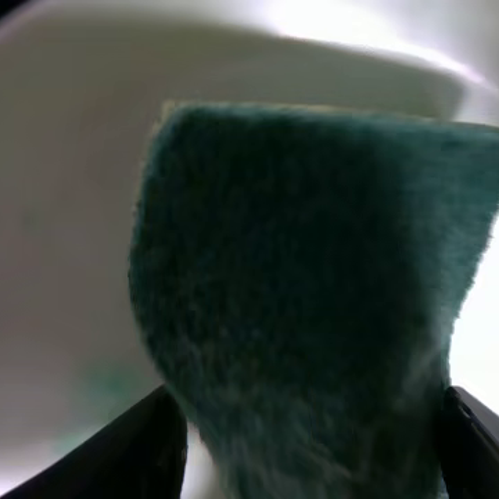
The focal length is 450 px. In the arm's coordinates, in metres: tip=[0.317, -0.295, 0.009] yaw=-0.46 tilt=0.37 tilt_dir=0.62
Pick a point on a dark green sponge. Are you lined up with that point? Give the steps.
Dark green sponge: at (315, 214)
Spot straight below the gripper: (307, 409)
Error right in the image ≈ -0.003 m
Error up in the image ≈ 0.042 m
Image right, in the arm's axes = (cos(yaw), sin(yaw)) = (cos(-0.46), sin(-0.46)) = (0.896, -0.444)
Image up, in the arm's axes = (-sin(yaw), cos(yaw)) = (0.444, 0.896)
Move = error right × image right + error up × image up = -0.003 × (0.896, -0.444) + 0.042 × (0.444, 0.896) = (0.016, 0.039) m
Goal = tip + move = (0.317, -0.295) + (0.016, 0.039) = (0.333, -0.256) m
Distance to move = √(0.016² + 0.039²) = 0.042 m
Lined up (within 0.02 m)? 0.042 ≥ 0.02, so no
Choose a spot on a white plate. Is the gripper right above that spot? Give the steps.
White plate: at (7, 366)
Spot straight below the gripper: (307, 409)
Error right in the image ≈ -0.060 m
Error up in the image ≈ 0.009 m
Image right, in the arm's axes = (cos(yaw), sin(yaw)) = (cos(-0.46), sin(-0.46)) = (0.896, -0.444)
Image up, in the arm's axes = (-sin(yaw), cos(yaw)) = (0.444, 0.896)
Move = error right × image right + error up × image up = -0.060 × (0.896, -0.444) + 0.009 × (0.444, 0.896) = (-0.050, 0.035) m
Goal = tip + move = (0.317, -0.295) + (-0.050, 0.035) = (0.267, -0.260) m
Distance to move = √((-0.050)² + 0.035²) = 0.061 m
Lined up (within 0.02 m)? 0.061 ≥ 0.02, so no
